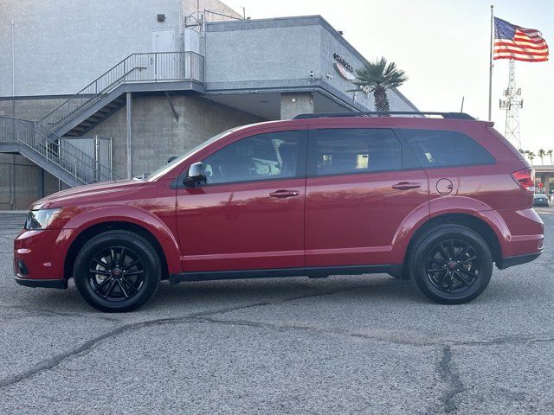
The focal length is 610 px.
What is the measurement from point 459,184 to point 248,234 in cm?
217

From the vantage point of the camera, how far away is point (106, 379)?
3.91 metres

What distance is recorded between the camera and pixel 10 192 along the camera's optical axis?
91.9ft

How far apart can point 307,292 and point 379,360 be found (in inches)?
99.7

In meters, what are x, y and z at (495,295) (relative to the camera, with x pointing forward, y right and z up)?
(6.67, 2.38, -0.96)

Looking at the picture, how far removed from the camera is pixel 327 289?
22.9ft

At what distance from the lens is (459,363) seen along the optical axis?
421 centimetres

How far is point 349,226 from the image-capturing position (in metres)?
5.99

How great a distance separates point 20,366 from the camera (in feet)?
13.7

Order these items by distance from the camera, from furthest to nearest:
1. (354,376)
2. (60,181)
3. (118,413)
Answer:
(60,181) → (354,376) → (118,413)

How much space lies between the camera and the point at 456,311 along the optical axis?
5844 mm

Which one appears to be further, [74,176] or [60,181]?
[60,181]

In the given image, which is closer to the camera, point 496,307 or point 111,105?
point 496,307

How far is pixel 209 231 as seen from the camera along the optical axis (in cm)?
584

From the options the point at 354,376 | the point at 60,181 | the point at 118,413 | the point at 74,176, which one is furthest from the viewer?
the point at 60,181

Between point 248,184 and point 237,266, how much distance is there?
80 centimetres

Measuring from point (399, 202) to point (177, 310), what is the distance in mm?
2400

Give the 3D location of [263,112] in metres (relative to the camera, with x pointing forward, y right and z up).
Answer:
(32.28, -0.71, 4.99)

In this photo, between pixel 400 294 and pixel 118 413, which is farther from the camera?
pixel 400 294

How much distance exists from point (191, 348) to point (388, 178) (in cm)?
265

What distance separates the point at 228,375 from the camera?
13.0 feet

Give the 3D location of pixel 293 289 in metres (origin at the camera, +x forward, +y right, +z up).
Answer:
(6.98, 0.19, -0.93)

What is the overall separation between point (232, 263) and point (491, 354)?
251 cm
